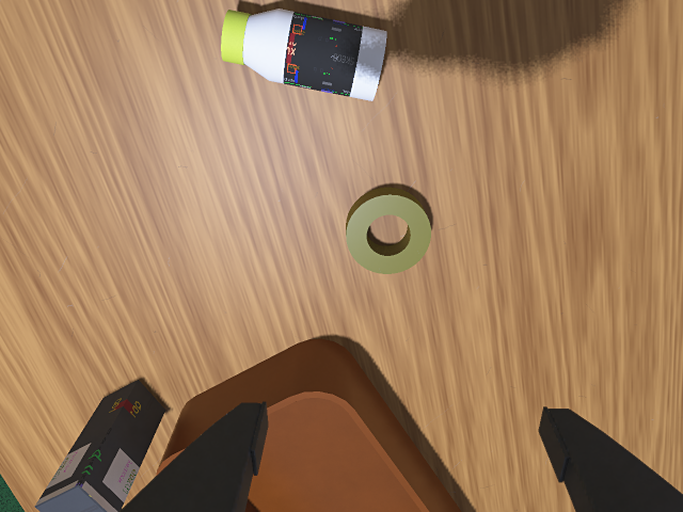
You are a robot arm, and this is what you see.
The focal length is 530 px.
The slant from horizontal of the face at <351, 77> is 22 deg.
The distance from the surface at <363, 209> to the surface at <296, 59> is 0.112 metres.
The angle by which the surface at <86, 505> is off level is 0 deg.
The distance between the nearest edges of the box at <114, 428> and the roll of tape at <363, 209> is 0.220 metres.
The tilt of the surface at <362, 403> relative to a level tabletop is 90 deg.
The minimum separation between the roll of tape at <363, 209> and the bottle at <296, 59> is 0.065 metres.
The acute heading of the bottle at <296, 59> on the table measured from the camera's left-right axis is 11 deg.
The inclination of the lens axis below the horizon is 66 deg.
